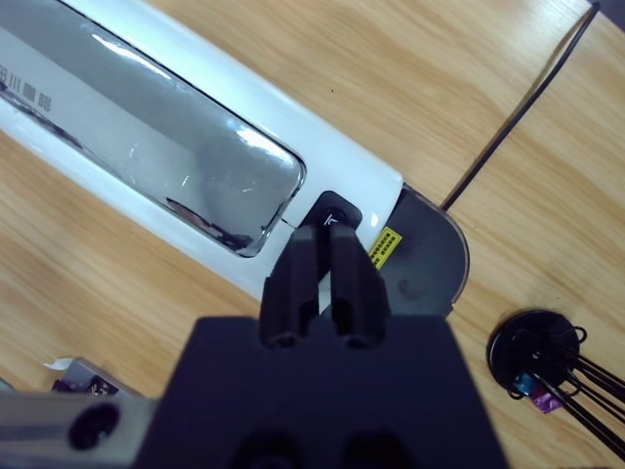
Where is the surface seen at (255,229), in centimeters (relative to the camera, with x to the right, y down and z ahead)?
(-2.8, -0.8, 12.3)

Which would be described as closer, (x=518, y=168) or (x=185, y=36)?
(x=185, y=36)

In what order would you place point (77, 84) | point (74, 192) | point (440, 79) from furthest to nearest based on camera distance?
point (74, 192) > point (440, 79) > point (77, 84)

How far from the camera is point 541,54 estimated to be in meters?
0.310

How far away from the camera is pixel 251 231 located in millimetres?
123

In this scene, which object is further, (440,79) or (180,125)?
(440,79)

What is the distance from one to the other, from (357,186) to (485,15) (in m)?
0.333

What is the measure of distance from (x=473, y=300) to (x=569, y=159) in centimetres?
19.3

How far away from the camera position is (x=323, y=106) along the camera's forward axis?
325 millimetres

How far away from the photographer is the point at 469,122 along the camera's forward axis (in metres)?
0.322

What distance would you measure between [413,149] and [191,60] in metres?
0.262

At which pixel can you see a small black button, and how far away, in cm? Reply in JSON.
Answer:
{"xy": [337, 209], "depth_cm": 12.0}

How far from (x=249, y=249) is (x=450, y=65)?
0.325 metres

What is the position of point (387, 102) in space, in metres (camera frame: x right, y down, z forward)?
(0.074, -0.163, 0.322)

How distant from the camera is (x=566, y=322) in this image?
34.2cm

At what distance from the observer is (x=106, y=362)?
14.72 inches

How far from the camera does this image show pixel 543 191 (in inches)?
13.01

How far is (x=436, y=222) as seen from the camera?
0.172 metres
